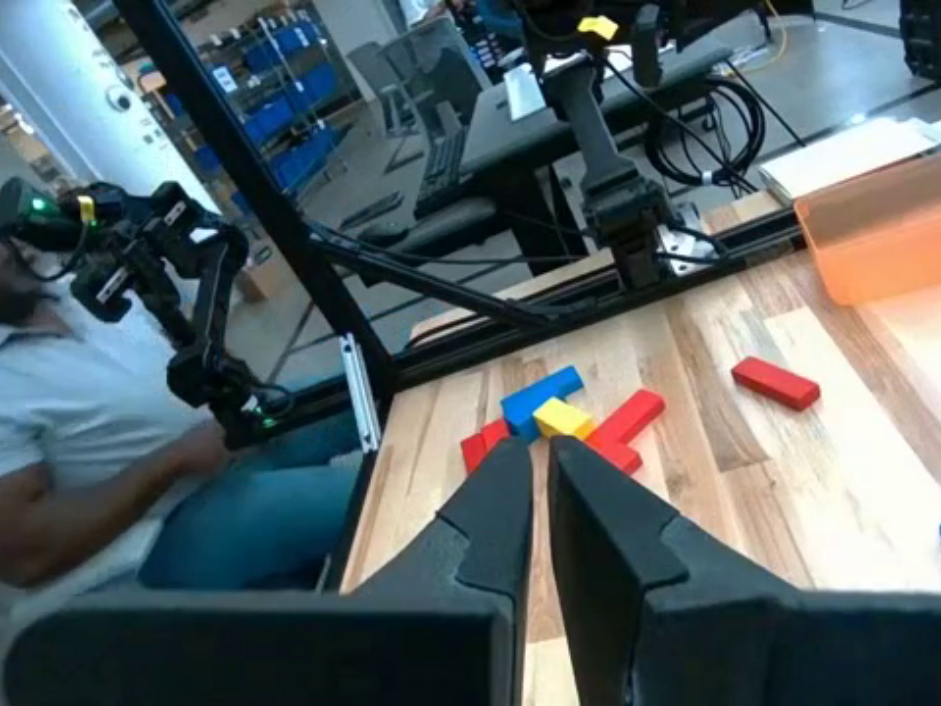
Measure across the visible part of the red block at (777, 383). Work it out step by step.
Physical size ≈ 7.2 cm
Endpoints: (738, 366), (813, 400)
Size in the image = √((813 - 738)² + (400 - 366)²) = 82 px
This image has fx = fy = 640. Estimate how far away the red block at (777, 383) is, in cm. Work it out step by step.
Depth = focal length × physical size / size in the image = 640 × 7.2 / 82 = 56.2 cm
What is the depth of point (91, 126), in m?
3.63
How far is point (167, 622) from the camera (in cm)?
3.5
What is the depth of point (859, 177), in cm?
67.3
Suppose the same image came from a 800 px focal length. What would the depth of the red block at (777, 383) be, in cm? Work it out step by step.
Depth = focal length × physical size / size in the image = 800 × 7.2 / 82 = 70.2 cm
